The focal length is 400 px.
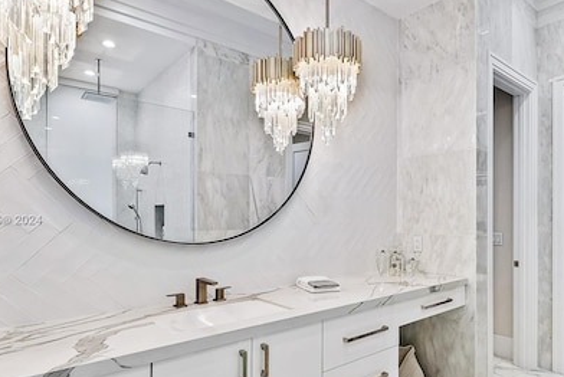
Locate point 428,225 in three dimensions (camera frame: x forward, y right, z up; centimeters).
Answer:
(271, 103, -26)

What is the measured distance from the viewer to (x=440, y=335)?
2.58 meters

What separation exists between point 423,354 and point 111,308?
208cm

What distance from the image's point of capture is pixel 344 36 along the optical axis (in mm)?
2096

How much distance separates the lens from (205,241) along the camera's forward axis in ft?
6.42

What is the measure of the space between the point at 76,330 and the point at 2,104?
0.86 metres

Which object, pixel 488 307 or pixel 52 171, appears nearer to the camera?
pixel 52 171

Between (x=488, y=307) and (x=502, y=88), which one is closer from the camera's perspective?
(x=488, y=307)

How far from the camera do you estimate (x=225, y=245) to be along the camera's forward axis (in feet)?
6.72

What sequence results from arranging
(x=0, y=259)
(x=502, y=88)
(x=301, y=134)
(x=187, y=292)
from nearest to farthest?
1. (x=0, y=259)
2. (x=187, y=292)
3. (x=301, y=134)
4. (x=502, y=88)

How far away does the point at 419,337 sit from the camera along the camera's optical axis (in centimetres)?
273

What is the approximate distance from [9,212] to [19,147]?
0.79 feet

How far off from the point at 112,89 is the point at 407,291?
1686 millimetres

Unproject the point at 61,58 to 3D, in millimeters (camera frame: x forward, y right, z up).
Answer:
(1591, -793, 465)

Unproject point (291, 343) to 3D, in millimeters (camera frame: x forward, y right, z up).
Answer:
(1601, 43, -637)

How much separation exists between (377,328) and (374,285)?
341mm

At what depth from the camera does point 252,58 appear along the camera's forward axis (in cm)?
222

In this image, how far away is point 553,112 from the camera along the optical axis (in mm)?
3043

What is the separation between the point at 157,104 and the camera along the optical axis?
187cm

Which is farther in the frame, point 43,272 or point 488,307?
point 488,307

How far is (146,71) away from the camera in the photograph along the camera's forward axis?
1.86 m

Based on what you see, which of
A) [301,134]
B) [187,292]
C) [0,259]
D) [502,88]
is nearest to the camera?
[0,259]

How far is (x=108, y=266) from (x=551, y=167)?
3187mm
